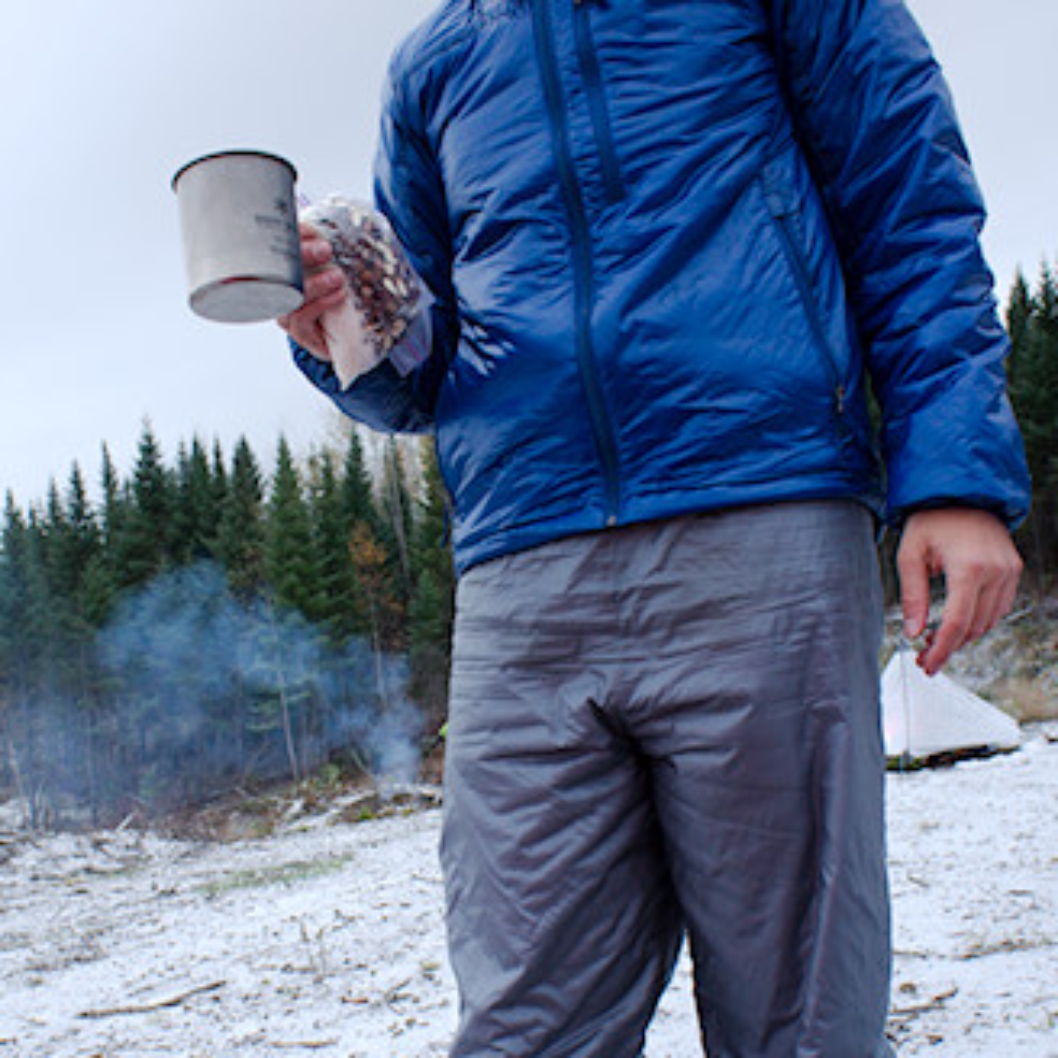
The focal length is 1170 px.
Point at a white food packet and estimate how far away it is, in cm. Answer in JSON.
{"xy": [369, 291], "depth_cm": 98.7}
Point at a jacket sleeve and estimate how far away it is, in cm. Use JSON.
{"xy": [430, 259], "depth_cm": 113.7}
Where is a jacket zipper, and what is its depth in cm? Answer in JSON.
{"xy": [804, 288], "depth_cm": 92.2}
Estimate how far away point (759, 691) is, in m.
0.902
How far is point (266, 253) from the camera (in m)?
0.856
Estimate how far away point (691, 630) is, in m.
0.922
